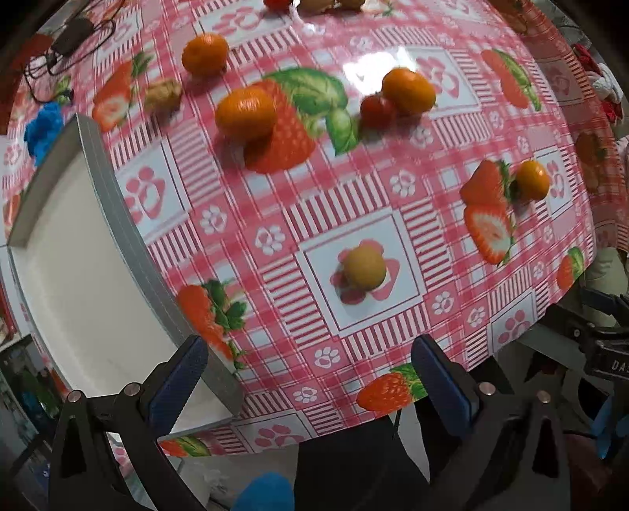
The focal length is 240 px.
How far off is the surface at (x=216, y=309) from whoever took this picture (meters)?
around 0.161 m
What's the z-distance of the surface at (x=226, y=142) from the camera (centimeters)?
around 13.9 cm
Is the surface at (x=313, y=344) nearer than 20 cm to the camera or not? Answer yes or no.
yes
